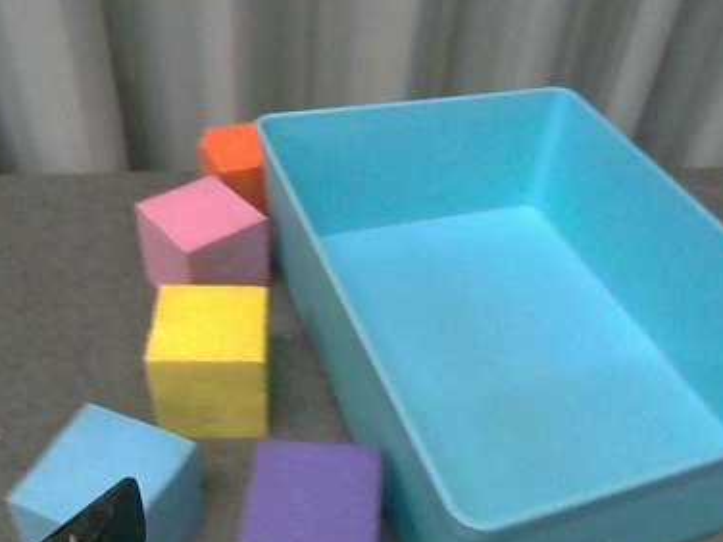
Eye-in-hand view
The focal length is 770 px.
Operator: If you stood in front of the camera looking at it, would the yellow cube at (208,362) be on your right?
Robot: yes
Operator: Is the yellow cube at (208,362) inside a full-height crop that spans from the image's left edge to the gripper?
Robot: yes
